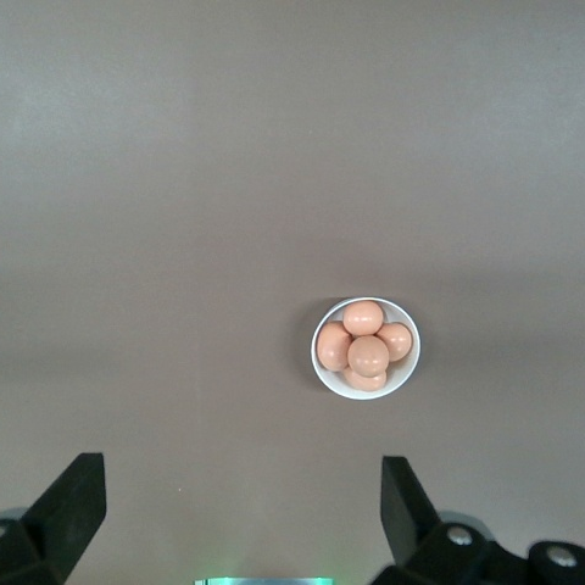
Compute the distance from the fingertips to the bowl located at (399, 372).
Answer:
approx. 394 mm
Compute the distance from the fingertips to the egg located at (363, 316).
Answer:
approx. 353 mm
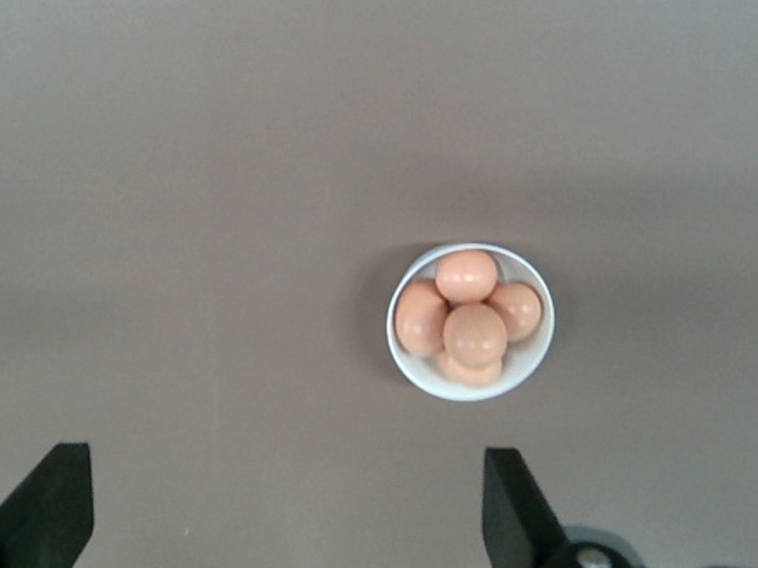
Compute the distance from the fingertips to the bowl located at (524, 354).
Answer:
approx. 355 mm
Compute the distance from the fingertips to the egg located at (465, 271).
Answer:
approx. 311 mm
